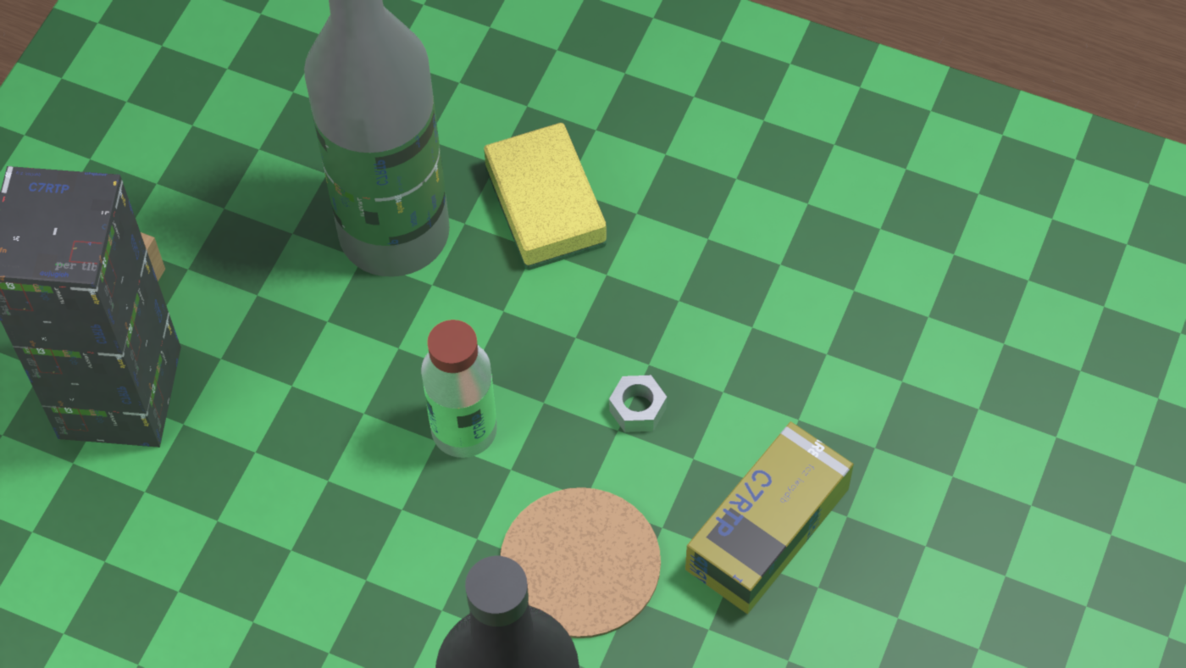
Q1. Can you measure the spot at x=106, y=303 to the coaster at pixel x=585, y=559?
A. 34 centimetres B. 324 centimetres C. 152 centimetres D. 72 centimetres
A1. A.

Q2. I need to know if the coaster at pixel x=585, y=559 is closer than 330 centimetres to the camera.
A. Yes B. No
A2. A.

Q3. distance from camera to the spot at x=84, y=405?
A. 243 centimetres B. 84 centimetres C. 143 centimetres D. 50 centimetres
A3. C.

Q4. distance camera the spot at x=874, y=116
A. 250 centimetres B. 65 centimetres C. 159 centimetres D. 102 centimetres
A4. C.

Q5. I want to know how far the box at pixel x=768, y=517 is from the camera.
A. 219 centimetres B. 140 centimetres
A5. B.

